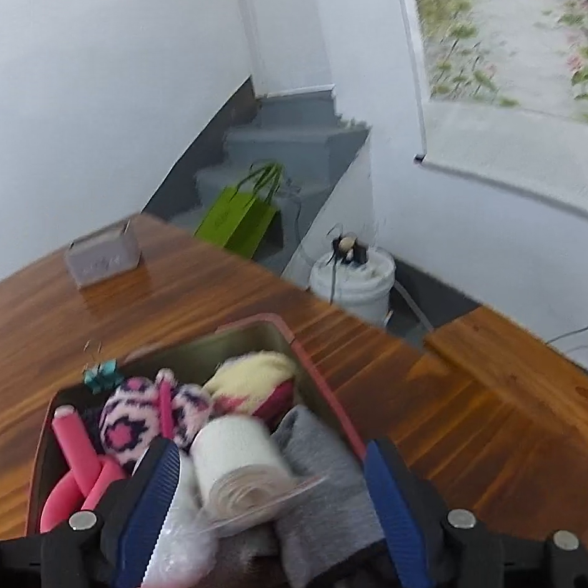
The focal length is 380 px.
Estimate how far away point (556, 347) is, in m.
0.927
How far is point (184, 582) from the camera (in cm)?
12.8
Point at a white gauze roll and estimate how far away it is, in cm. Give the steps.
Position in the image: (241, 470)
Edges: (198, 480), (283, 458)
Apparent size = √((283 - 198)² + (480 - 458)²) = 88 px
Physical size ≈ 3.7 cm
Depth = focal length · physical size / apparent size = 380 · 3.7 / 88 = 16.0 cm
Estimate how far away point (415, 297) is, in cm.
146.9
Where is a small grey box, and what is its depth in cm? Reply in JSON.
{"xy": [107, 253], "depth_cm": 53.7}
